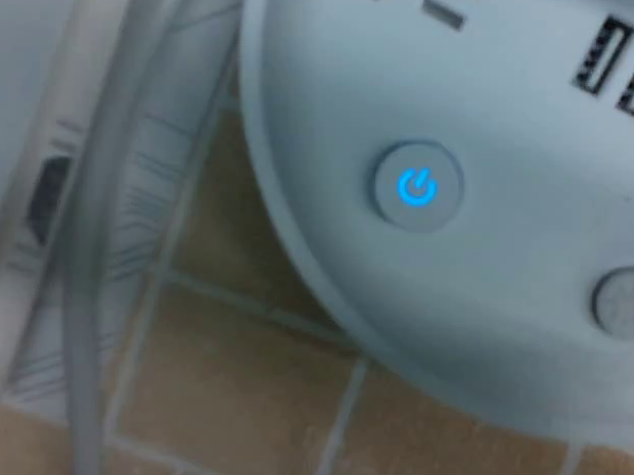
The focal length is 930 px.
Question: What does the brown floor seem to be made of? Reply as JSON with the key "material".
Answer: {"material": "tile"}

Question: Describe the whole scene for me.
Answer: A pale grey device with a curved edge fills much of the right side of the view, with a lit power symbol on one of its round buttons. Below and beside it is a brown floor crossed by lighter lines. On the left there is a grey tube or cable in front of a pale object with blurry printed markings.

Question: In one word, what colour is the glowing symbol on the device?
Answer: Blue

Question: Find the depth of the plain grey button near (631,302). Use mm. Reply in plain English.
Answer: The camera is separated from the plain grey button near (631,302) by 155 millimetres.

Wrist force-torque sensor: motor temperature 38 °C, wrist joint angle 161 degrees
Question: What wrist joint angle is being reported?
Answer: The wrist joint angle is 161 degrees.

